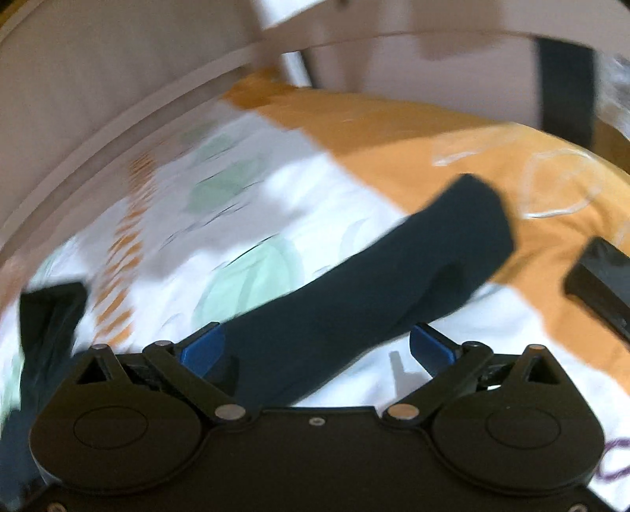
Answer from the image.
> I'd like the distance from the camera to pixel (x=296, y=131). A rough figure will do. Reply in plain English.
Approximately 0.40 m.
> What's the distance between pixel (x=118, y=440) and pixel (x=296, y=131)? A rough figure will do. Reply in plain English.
Straight line: 0.42 m.
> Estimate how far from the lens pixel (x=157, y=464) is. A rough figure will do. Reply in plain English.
I'd say 0.04 m.
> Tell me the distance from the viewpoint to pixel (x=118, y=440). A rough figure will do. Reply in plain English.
It's 0.04 m away.
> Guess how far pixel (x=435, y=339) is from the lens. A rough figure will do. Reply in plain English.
I'd say 0.10 m.
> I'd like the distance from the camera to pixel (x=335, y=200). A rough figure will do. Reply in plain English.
The depth is 0.28 m.
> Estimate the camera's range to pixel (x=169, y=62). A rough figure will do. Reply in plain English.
I'd say 0.78 m.
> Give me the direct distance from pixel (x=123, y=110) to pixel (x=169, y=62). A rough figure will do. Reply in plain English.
Best guess: 0.24 m.
